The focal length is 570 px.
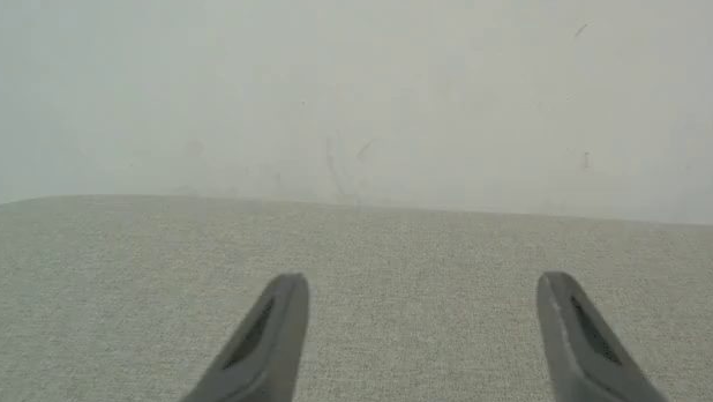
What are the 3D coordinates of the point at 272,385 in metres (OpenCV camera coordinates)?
(-0.012, 0.026, 0.082)

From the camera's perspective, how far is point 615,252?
1.153 feet

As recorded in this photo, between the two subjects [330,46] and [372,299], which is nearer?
[372,299]

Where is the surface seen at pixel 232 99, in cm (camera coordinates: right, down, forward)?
(-12.2, -10.1, 59.3)

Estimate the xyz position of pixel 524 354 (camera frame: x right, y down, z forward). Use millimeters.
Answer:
(82, 75, 271)

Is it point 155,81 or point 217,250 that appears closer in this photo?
point 217,250

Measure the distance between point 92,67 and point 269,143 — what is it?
183 mm

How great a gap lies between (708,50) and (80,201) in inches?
22.42

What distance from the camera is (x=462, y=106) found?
0.555 m

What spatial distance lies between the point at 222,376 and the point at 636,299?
285mm

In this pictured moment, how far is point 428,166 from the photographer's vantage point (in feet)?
1.954

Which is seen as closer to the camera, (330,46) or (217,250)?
(217,250)

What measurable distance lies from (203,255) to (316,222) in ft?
0.259

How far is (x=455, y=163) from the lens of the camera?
587 millimetres

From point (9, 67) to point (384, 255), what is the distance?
1.550 ft

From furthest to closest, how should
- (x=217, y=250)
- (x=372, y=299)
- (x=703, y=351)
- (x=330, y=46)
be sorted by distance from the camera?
(x=330, y=46) > (x=217, y=250) > (x=372, y=299) > (x=703, y=351)

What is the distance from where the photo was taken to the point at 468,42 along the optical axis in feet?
1.707

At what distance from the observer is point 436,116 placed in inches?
22.23

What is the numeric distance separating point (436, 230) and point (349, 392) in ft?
0.527

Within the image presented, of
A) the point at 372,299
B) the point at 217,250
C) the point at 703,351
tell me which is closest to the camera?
the point at 703,351

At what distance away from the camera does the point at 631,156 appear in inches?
21.65

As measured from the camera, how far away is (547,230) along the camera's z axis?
38.3 cm

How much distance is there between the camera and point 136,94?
1.995ft
